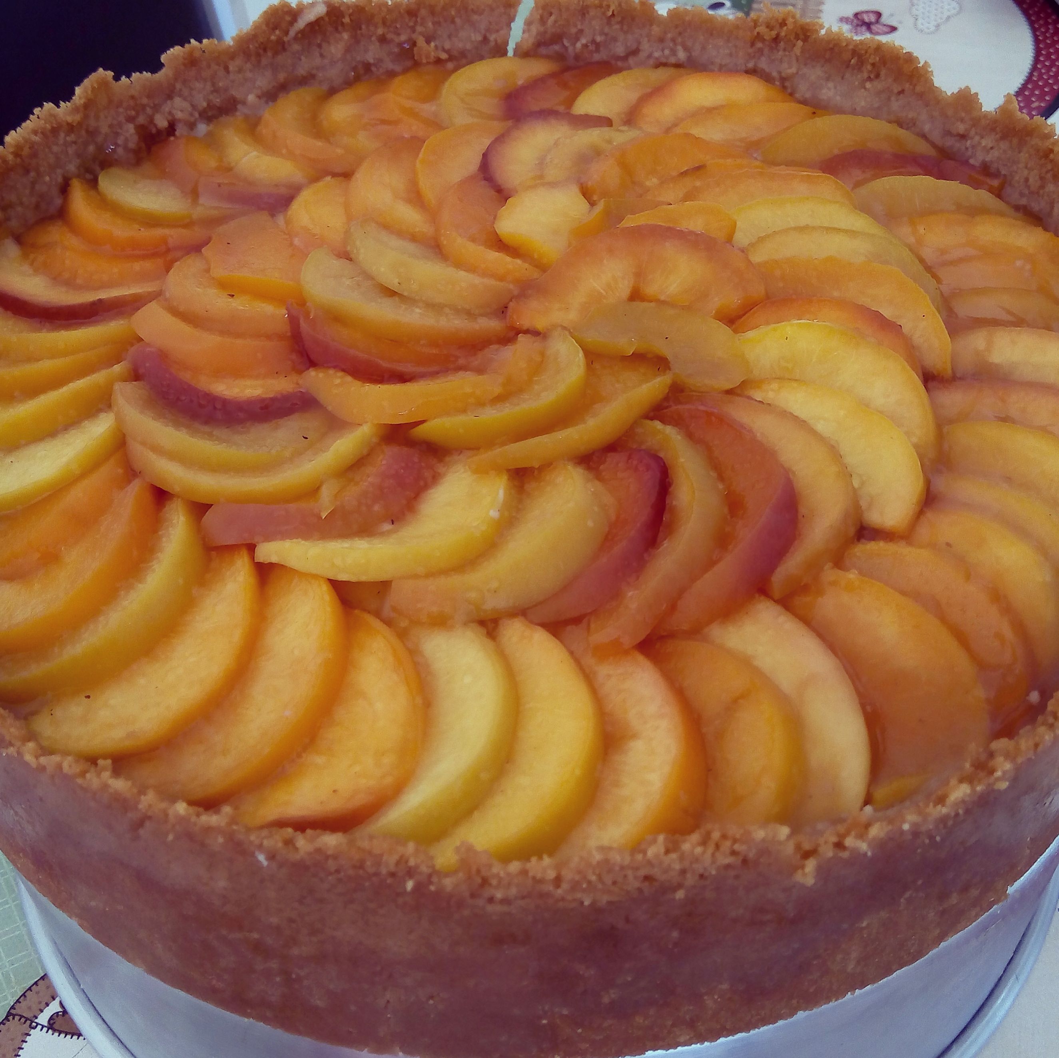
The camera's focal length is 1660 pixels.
How long is the yellow peach slice at 413,537 at its longest point?
1: 0.055 metres
2: 0.035 metres
1
Estimate depth: the yellow peach slice at 413,537.
1: 0.224 metres
2: 0.533 metres
3: 0.823 metres
4: 0.346 metres
4
